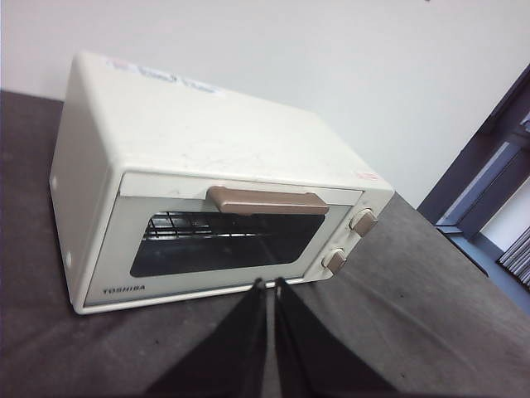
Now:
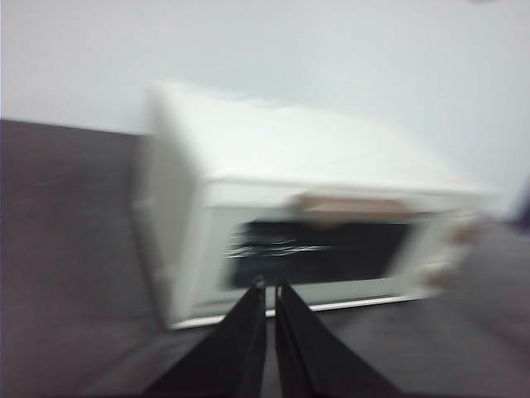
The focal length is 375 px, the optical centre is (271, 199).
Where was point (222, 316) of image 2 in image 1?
[133, 300]
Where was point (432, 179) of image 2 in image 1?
[341, 175]
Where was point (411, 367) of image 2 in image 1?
hidden
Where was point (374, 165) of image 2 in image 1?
[289, 159]
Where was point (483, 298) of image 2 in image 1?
[382, 278]
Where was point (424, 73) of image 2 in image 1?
[350, 65]
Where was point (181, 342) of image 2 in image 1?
[89, 327]
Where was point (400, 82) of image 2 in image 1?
[327, 72]
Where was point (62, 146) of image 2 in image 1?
out of view
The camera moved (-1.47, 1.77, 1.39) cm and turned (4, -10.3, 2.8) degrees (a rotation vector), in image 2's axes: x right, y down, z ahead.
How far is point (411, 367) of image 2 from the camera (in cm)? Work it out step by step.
In image 1: hidden, so can't triangulate
Depth ≈ 45.4 cm
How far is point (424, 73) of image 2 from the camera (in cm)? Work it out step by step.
In image 1: (350, 65)
Lens distortion: small
Corrected for the turn = (350, 65) rotated by (-4, 10.3, -2.8) degrees = (415, 82)
Disparity in x = 415 − 424 = -9 px, too small to triangulate
Depth ≈ 89.7 cm
